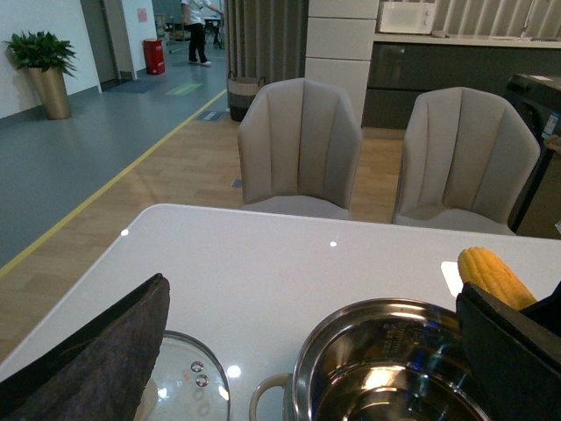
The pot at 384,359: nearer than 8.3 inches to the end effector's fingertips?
nope
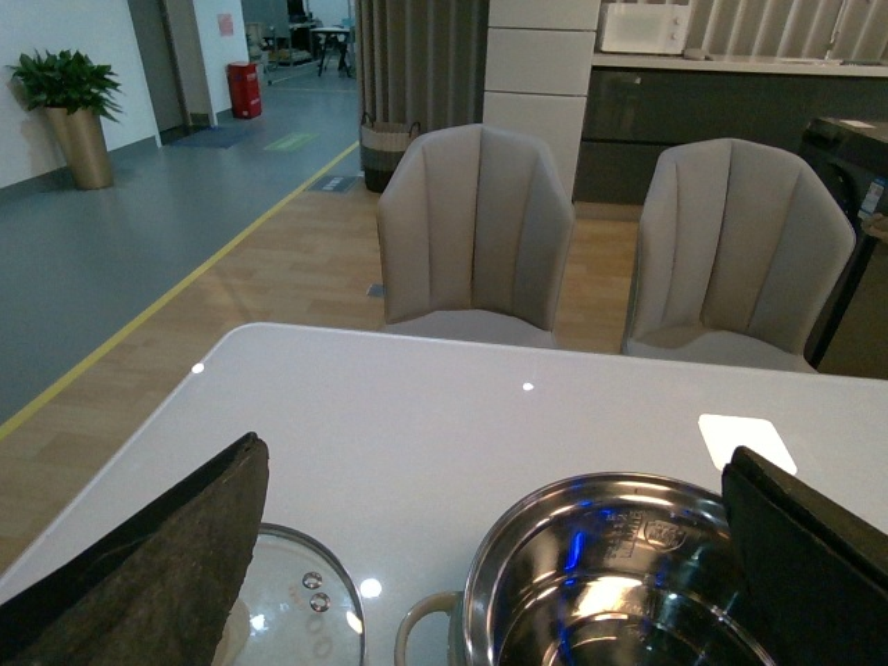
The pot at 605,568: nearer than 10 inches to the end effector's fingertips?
nope
